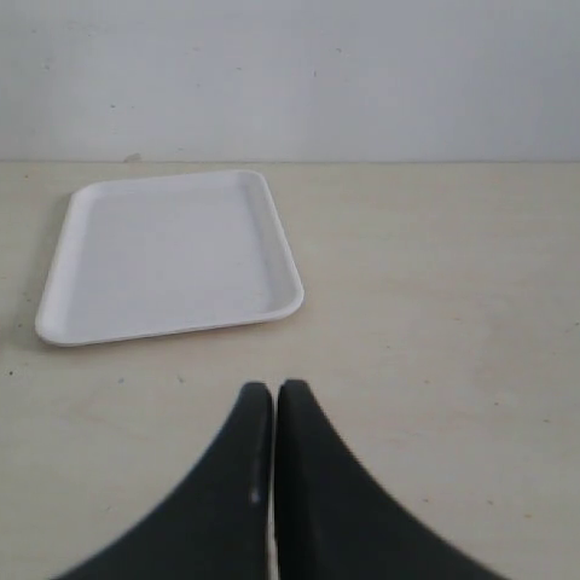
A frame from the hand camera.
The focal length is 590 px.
1. how far is the tray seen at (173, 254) off the gripper centerline, left or right?
left 87 millimeters
2. How far does the hand need to go straight ahead to be even with the tray?
390 millimeters
